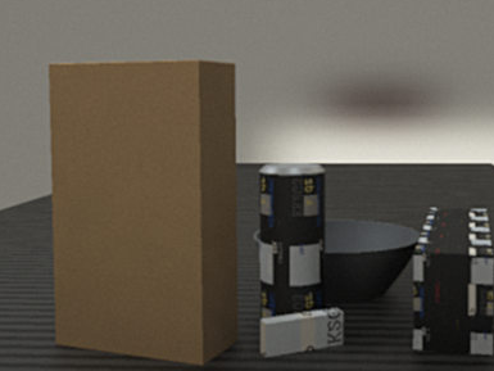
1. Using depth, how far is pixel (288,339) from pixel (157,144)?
17.1 cm
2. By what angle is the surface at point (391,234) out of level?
66°
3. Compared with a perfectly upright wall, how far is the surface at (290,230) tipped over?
0°
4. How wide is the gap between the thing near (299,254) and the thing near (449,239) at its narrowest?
7.4 cm
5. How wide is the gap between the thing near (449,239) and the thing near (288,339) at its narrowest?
5.3 cm
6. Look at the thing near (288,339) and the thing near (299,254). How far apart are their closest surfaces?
1.5 cm
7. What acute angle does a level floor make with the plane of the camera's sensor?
83°
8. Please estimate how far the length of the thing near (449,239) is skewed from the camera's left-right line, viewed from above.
72°
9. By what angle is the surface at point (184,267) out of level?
90°
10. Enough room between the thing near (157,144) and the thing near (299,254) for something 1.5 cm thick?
yes
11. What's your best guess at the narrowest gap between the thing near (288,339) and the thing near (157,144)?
2.7 cm
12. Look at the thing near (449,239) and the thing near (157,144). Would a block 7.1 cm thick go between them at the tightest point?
yes
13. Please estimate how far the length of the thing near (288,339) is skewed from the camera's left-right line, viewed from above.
20°
